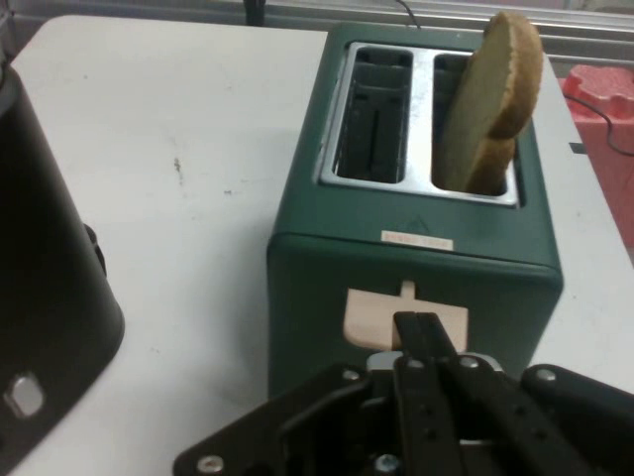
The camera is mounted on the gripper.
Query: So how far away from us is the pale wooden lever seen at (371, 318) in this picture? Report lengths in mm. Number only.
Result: 245
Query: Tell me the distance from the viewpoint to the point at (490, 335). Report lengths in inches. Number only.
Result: 10.4
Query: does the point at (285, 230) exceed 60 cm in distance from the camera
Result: No
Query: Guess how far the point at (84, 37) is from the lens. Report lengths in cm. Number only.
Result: 66.2
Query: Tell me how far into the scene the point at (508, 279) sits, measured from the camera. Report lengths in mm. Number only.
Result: 243
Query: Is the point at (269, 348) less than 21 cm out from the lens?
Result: No
